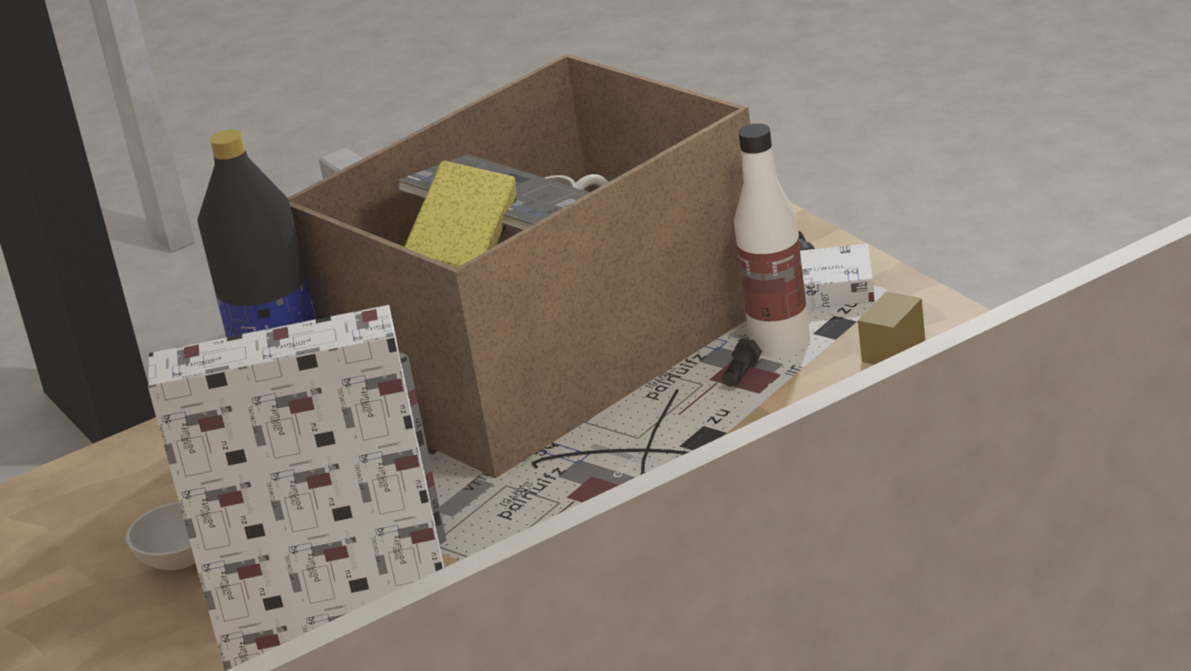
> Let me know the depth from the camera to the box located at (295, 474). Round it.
The camera is 2.0 m from the box located at (295, 474).
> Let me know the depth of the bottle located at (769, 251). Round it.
The camera is 2.4 m from the bottle located at (769, 251).
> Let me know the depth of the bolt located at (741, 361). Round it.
The camera is 2.4 m from the bolt located at (741, 361).
